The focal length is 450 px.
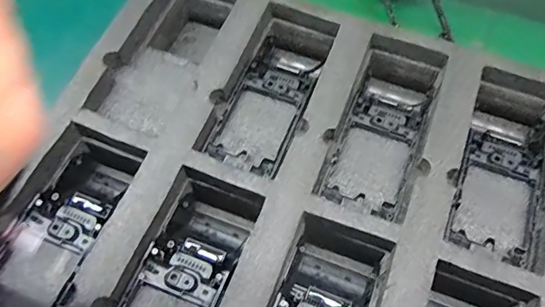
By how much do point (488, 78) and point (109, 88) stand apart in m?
0.382

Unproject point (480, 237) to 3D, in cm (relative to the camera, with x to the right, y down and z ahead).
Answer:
(18.0, 7.3, 38.0)

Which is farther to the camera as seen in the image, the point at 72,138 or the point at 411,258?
the point at 72,138

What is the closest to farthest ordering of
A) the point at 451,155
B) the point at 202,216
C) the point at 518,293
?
the point at 518,293
the point at 451,155
the point at 202,216

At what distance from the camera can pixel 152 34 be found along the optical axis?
19.80 inches

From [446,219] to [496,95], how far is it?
172 millimetres

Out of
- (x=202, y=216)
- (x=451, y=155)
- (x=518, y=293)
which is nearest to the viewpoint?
(x=518, y=293)

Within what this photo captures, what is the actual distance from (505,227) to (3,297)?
0.429 meters

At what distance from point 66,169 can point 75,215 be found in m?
0.051

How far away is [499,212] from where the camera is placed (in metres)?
0.394

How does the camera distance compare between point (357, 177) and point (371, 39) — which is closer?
point (357, 177)

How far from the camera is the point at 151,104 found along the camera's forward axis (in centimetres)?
45.9

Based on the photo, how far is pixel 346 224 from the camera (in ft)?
1.209

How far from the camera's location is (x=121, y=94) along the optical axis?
1.537ft

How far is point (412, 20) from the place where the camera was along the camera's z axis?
0.583 metres

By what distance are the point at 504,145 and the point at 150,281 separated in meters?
0.349

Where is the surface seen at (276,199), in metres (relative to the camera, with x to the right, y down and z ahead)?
(0.004, 0.039, 0.385)

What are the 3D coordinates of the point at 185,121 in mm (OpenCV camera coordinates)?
(-80, -30, 421)

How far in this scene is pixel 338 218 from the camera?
372 mm

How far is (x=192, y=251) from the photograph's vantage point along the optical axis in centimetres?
39.6

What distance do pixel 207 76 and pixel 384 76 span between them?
195 mm

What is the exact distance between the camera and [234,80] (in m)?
0.452
